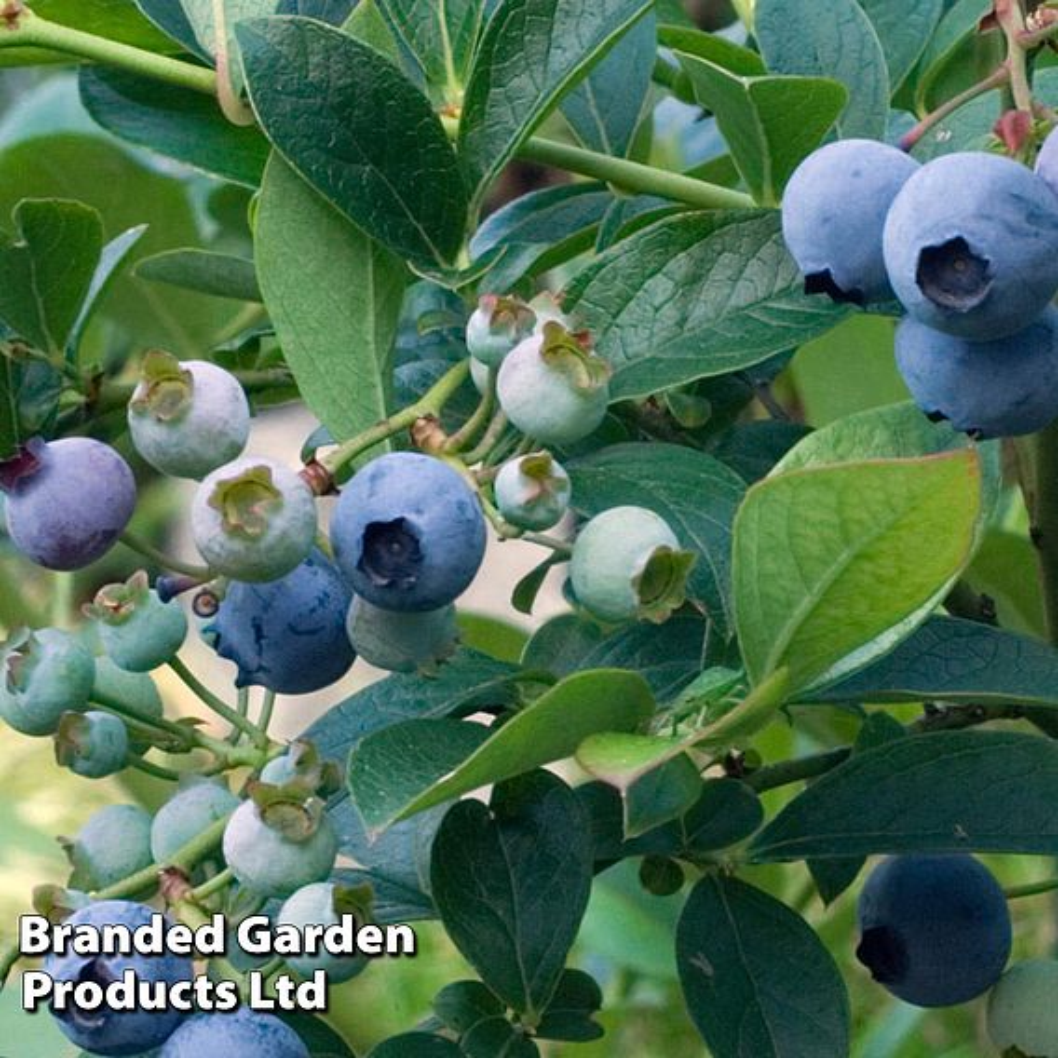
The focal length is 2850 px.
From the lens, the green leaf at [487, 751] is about 25 cm away.
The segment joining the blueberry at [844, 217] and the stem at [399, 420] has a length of 5 cm.
